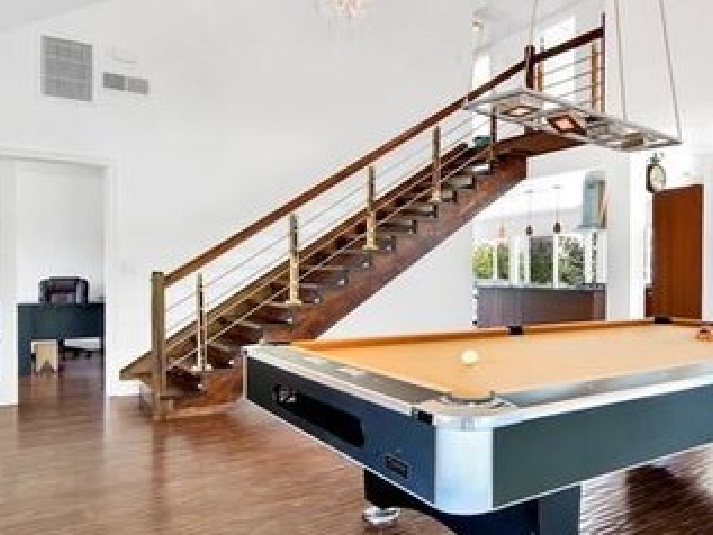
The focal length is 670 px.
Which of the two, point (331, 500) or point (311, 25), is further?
point (311, 25)

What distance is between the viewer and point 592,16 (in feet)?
29.7

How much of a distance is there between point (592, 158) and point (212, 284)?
178 inches

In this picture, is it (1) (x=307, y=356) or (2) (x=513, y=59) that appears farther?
(2) (x=513, y=59)

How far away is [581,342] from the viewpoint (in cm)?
291

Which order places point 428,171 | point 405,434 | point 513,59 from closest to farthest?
point 405,434
point 428,171
point 513,59

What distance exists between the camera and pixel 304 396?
6.90 feet

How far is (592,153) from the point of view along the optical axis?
7582mm

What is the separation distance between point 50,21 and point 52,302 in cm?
366

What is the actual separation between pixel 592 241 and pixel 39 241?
26.4ft

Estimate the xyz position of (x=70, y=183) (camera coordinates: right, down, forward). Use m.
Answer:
(-3.56, -1.07, 9.39)

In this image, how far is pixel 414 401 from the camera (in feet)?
5.31

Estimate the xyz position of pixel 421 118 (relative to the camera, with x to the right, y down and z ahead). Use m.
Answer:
(0.78, -1.68, 7.55)

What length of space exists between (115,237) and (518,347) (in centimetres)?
423

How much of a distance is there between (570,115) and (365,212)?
361cm

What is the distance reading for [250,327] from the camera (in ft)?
18.7

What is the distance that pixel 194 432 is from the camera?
15.0 feet

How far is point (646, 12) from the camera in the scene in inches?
239

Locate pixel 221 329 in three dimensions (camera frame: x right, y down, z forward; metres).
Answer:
(-1.10, 0.53, 5.97)

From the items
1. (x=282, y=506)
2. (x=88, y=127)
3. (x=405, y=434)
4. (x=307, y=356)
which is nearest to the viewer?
(x=405, y=434)

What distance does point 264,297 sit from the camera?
20.4ft

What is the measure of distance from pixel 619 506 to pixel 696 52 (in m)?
4.47

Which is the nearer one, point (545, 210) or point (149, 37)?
point (149, 37)
